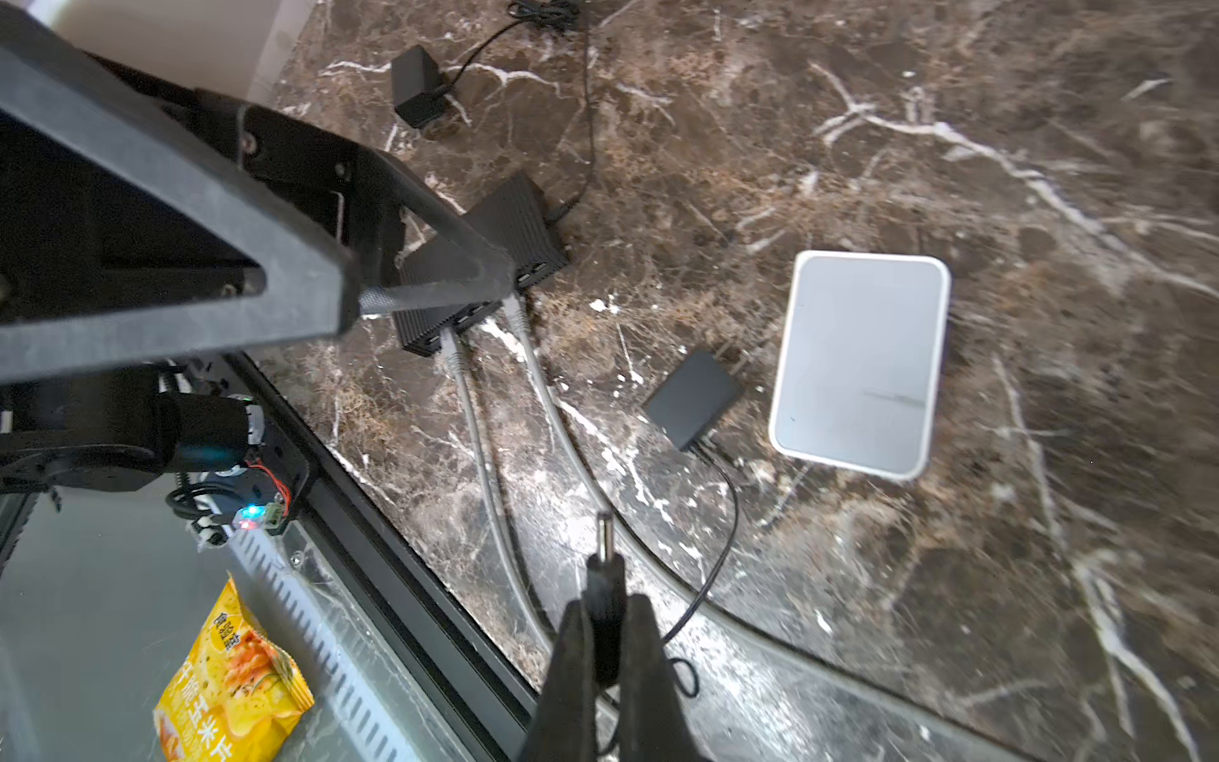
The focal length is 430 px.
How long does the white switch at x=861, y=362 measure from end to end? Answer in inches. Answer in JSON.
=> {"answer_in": 4.1}
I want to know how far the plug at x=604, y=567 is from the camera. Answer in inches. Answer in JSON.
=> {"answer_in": 3.5}
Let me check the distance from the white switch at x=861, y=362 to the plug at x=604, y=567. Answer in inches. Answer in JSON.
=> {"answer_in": 7.2}
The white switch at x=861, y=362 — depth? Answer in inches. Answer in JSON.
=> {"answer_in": 8.4}
